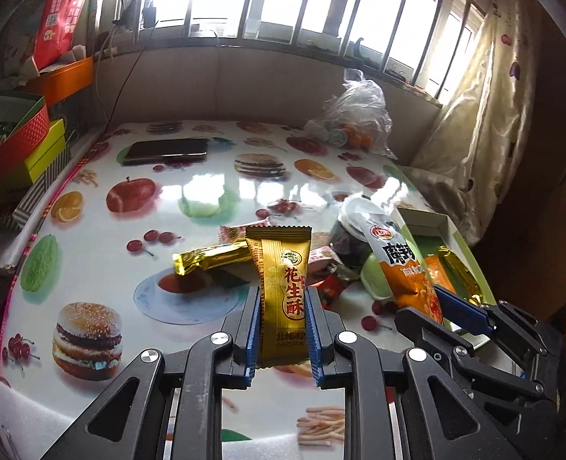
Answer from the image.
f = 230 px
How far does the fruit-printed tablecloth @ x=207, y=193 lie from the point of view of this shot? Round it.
33cm
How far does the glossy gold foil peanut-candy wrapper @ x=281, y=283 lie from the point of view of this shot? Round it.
12cm
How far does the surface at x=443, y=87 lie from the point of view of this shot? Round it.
58cm
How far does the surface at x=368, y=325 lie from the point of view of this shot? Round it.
23cm
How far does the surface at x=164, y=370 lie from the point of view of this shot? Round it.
6cm
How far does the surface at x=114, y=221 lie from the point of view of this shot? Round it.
25cm
